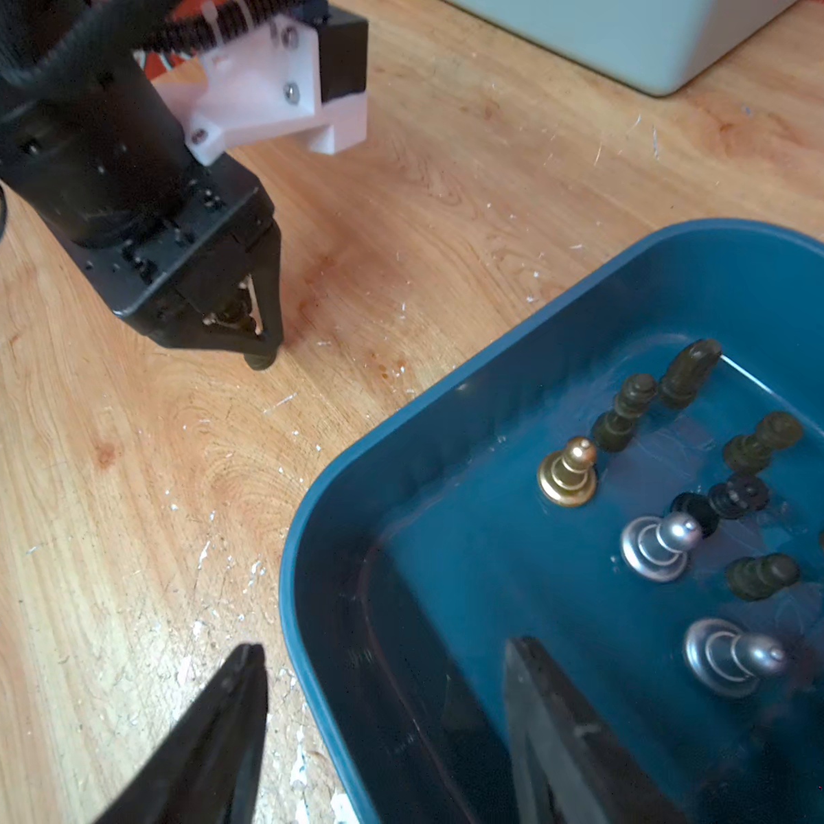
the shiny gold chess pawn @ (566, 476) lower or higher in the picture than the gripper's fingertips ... Higher
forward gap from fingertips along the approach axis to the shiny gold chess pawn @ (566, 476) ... 11.0 centimeters
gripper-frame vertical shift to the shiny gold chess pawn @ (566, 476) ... Down: 3.3 centimeters
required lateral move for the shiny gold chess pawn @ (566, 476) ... Right
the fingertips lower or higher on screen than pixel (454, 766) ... Higher
